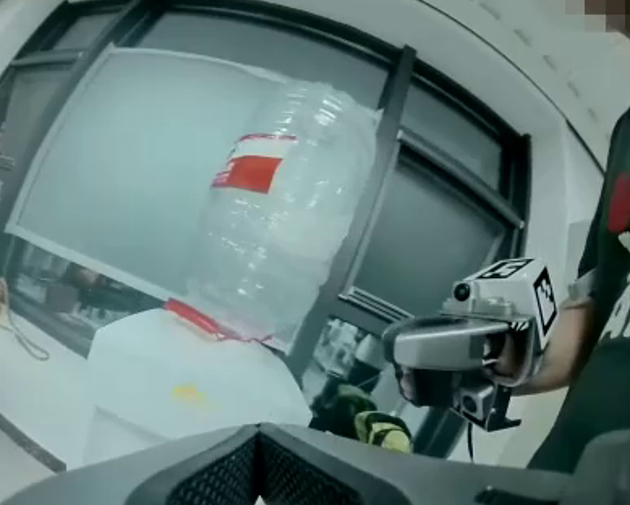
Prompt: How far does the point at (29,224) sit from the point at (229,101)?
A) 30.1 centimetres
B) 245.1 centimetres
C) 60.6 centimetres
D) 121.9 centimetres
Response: D)

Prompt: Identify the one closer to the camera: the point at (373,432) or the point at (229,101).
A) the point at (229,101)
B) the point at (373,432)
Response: B)

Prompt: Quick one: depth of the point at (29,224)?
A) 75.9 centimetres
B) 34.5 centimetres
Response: A)

